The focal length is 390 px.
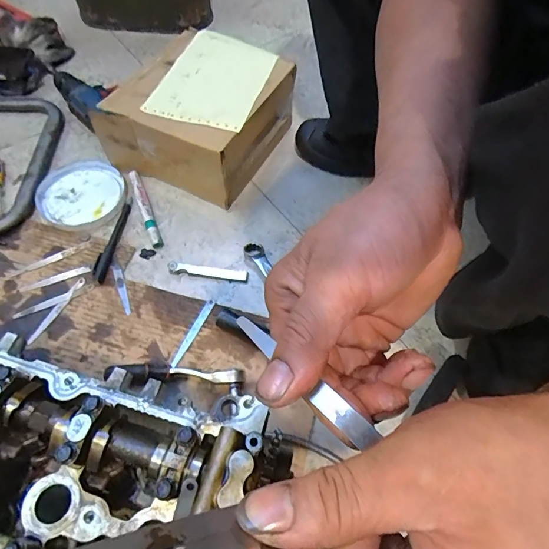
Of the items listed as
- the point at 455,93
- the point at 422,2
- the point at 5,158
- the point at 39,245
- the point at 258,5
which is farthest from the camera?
the point at 258,5

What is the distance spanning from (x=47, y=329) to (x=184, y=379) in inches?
7.27

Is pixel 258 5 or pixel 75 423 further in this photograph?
pixel 258 5

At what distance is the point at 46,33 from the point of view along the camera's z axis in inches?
29.45

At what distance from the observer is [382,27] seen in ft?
0.97

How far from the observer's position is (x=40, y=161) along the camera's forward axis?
583 millimetres

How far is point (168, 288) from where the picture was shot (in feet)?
1.67

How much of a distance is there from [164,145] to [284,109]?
20.2cm

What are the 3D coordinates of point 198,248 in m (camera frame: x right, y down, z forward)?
(-0.107, -0.036, 0.547)

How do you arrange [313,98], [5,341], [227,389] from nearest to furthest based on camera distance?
[5,341] < [227,389] < [313,98]

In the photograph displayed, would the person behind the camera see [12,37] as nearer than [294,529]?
No

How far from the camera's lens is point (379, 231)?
0.527 ft

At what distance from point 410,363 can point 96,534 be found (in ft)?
0.82

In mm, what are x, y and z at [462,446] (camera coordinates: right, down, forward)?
(59, 54, 121)

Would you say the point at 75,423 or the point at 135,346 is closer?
the point at 75,423

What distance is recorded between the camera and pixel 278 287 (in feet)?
0.61

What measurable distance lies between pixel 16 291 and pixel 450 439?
53.6cm

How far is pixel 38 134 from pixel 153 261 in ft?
1.10

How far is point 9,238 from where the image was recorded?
53.6cm

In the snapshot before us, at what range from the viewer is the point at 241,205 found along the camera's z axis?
0.58 metres

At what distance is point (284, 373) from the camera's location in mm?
159

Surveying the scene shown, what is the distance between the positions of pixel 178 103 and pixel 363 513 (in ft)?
1.75

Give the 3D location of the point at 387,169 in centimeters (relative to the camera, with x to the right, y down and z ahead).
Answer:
(5.7, -5.2, 19.4)
